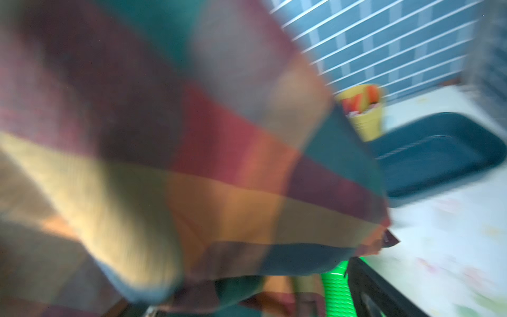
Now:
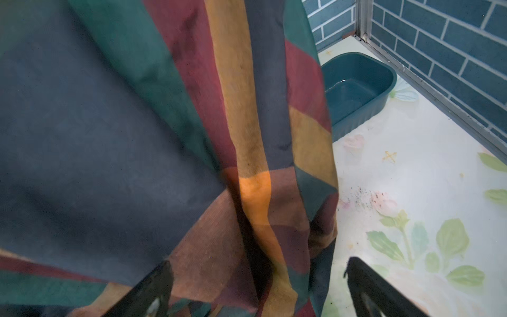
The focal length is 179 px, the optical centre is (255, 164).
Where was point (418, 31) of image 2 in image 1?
out of view
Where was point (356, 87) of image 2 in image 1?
[454, 146]
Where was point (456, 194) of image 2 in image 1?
out of view
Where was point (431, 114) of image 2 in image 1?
out of view
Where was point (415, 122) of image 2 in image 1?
out of view
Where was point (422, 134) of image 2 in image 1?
out of view
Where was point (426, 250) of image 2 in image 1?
out of view
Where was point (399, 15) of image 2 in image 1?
out of view
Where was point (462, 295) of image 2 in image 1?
out of view
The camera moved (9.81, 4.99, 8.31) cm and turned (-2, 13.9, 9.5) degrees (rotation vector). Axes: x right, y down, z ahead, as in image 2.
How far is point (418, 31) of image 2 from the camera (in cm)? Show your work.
Match in image 1: out of view, so can't triangulate
Estimated depth ~ 40.2 cm
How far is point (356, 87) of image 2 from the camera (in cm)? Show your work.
Match in image 1: (454, 146)
Lens distortion: small, but non-square pixels can throw off triangulation
Estimated depth ~ 44.1 cm
